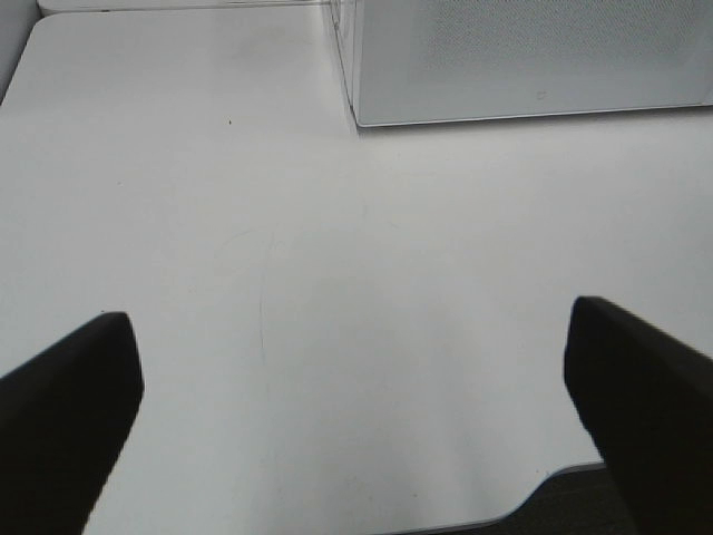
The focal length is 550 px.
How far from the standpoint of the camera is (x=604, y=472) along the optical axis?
1.137ft

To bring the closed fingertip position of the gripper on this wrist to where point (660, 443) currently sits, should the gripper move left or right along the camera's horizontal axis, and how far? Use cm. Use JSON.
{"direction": "right", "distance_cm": 5.1}

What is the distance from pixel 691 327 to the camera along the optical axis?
407 millimetres

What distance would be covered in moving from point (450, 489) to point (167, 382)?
0.194 m

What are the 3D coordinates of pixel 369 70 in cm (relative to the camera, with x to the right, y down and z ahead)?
(1.3, -15.0, 48.1)

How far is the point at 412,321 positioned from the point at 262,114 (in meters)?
0.282

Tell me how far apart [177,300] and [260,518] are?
0.169 meters

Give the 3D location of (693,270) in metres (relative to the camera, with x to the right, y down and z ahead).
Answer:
(0.269, 0.022, 0.440)

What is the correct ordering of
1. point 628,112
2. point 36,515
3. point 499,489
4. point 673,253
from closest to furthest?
point 36,515
point 499,489
point 673,253
point 628,112

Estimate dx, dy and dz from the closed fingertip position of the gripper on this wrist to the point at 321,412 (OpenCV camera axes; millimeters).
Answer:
(-22, 79, 238)

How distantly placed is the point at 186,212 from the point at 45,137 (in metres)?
0.180

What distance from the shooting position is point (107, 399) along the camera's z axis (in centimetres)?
10.7

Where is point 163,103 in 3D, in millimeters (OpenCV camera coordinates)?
(-197, -144, 571)

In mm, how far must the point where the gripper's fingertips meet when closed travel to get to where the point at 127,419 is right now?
48

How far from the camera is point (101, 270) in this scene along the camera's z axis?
1.411 feet

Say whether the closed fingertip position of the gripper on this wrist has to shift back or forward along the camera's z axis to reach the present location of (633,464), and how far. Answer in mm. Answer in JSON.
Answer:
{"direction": "back", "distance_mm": 20}

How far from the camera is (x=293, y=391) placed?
14.47 inches

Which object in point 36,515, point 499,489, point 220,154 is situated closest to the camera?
point 36,515

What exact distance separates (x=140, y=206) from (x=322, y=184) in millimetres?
158

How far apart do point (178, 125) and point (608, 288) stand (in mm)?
418

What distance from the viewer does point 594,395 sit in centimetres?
11.3

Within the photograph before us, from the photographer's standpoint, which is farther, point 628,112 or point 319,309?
point 628,112

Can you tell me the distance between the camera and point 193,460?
0.338 metres

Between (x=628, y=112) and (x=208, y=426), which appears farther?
(x=628, y=112)

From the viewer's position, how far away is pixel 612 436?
0.107 meters

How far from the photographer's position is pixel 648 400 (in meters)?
0.095

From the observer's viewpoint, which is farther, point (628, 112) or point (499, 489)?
point (628, 112)
